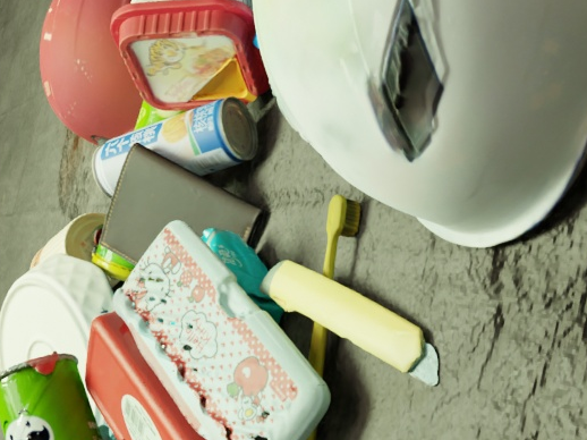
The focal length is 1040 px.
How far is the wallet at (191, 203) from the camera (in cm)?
81.6
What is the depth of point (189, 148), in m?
0.824
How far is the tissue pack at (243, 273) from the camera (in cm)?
75.3
